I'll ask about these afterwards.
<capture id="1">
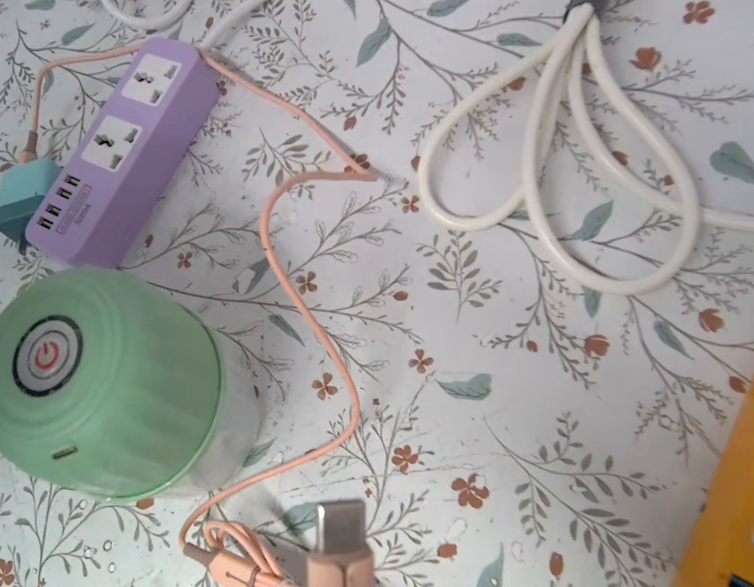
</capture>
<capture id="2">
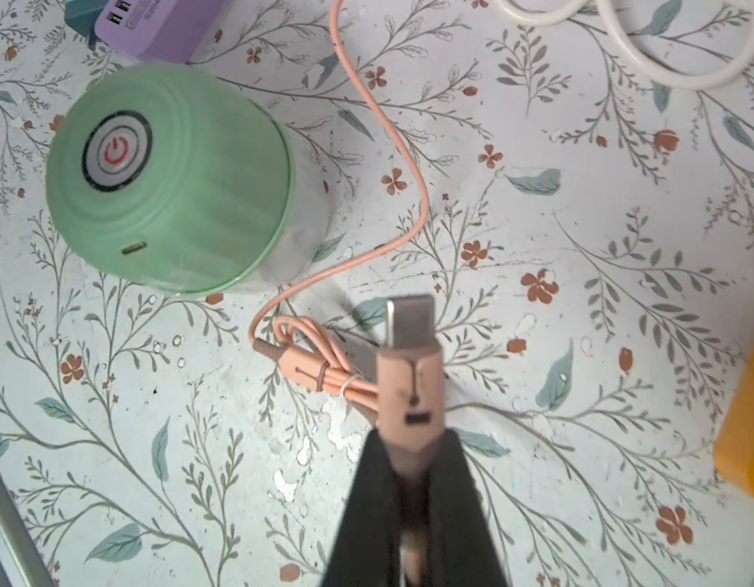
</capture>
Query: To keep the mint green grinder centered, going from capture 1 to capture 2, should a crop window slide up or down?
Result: Up
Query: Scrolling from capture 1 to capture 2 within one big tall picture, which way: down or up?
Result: Down
